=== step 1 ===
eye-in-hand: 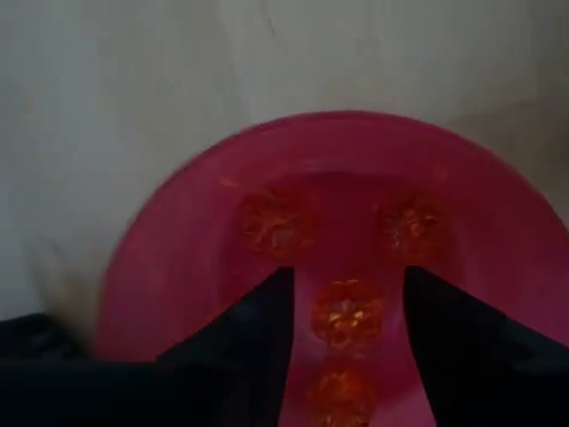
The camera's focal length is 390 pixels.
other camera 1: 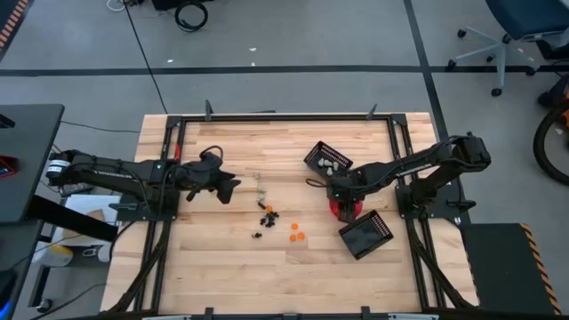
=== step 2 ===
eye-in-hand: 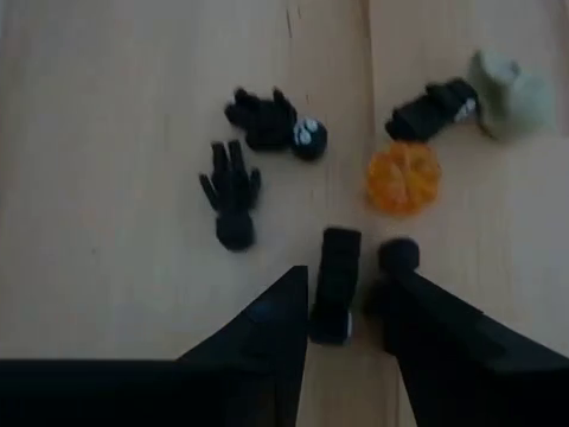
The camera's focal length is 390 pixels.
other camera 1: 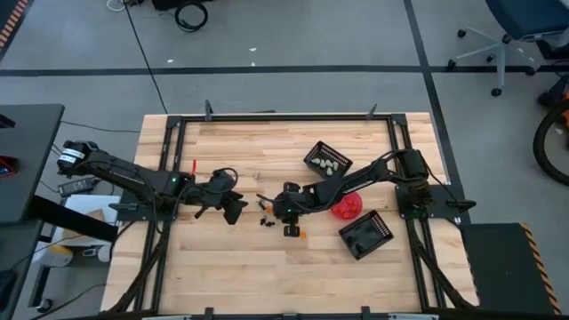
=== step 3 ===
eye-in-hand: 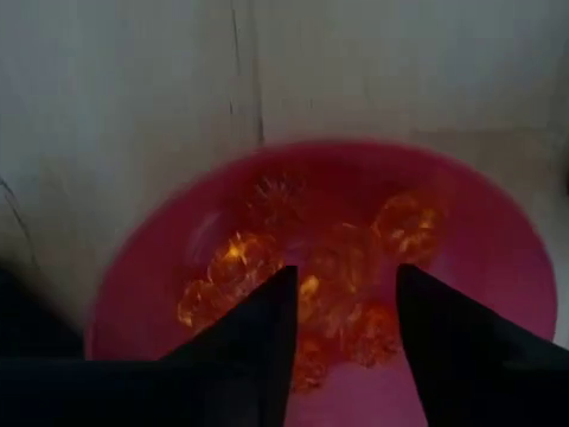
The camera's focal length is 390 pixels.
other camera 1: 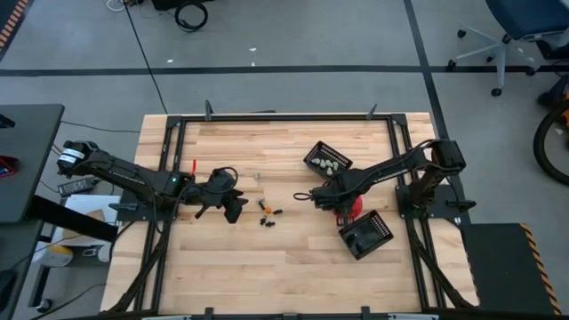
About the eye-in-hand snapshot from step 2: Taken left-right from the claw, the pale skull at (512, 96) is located 2.2 inches to the right.
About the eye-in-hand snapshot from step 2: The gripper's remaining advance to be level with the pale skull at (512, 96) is 1.4 inches.
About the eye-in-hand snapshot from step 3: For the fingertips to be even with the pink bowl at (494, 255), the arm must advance 0.7 inches.
